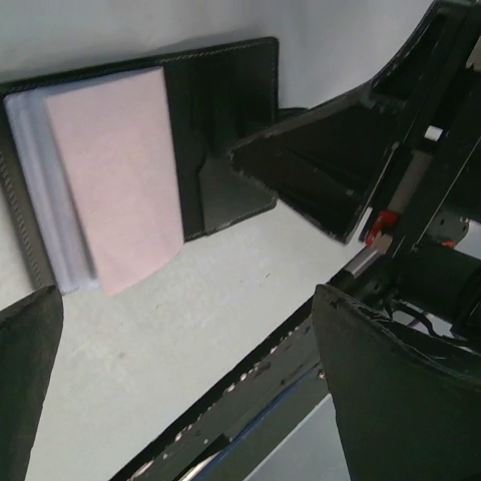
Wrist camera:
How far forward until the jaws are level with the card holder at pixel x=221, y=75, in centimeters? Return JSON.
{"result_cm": 12.9}

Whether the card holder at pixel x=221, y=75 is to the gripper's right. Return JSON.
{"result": true}

